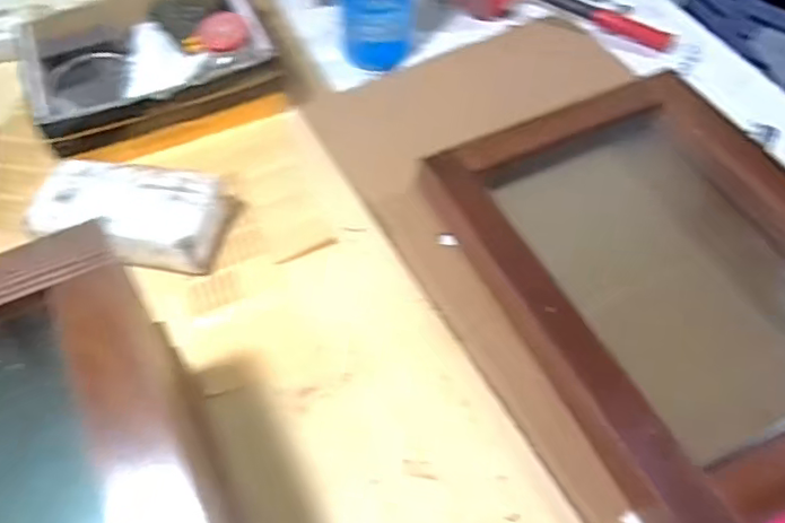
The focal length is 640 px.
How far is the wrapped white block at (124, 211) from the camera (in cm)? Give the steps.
Edges: (31, 199), (226, 229)
True size ≈ 22.6 cm
Size in the image = √((226 - 31)² + (229 - 199)²) = 197 px
Depth = focal length × true size / size in the image = 640 × 22.6 / 197 = 73.4 cm
